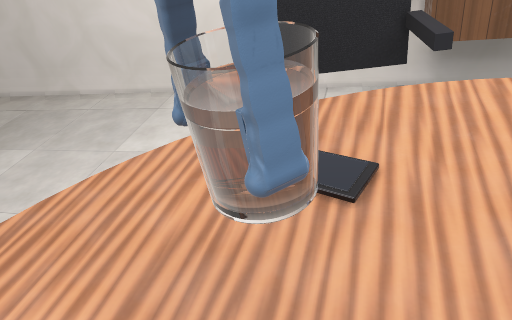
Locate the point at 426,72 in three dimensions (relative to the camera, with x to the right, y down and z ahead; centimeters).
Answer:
(102.1, -52.4, 236.2)

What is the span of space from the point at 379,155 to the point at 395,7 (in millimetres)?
1049

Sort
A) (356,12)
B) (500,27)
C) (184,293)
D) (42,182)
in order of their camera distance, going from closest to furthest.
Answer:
1. (184,293)
2. (356,12)
3. (500,27)
4. (42,182)

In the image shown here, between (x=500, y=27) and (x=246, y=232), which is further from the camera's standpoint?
(x=500, y=27)

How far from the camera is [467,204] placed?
383 millimetres

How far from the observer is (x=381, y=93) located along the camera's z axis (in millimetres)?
621

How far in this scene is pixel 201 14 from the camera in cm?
251.1

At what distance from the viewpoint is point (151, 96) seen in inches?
112.48

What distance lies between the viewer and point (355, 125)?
0.545m

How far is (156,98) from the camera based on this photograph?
2.810 metres

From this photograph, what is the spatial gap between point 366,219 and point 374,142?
149 millimetres

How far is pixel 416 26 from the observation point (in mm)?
1233

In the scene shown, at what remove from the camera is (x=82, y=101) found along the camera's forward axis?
2.962 m

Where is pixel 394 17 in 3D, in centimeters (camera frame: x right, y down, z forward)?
(47.4, -48.8, 135.0)

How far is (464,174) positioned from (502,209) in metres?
0.061

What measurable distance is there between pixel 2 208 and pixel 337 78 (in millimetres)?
1986

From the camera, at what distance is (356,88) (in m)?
2.492

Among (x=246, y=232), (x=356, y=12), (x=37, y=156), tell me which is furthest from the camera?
(x=37, y=156)

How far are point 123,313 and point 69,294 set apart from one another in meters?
0.063

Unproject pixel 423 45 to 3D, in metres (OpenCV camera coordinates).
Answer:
(0.970, -0.663, 2.284)

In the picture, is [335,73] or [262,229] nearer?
[262,229]

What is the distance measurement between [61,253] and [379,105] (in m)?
0.460

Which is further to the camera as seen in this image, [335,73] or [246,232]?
[335,73]
